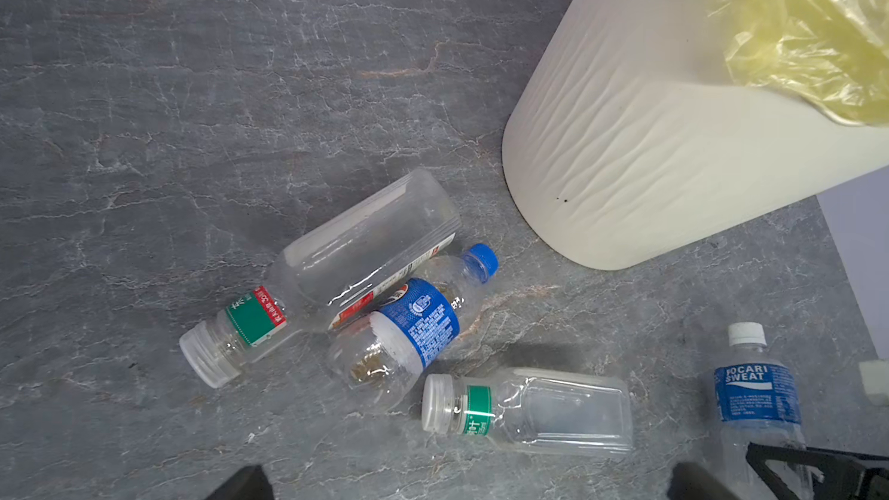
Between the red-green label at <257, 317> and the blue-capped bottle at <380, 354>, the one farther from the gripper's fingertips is the red-green label.
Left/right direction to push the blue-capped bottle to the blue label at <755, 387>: right.
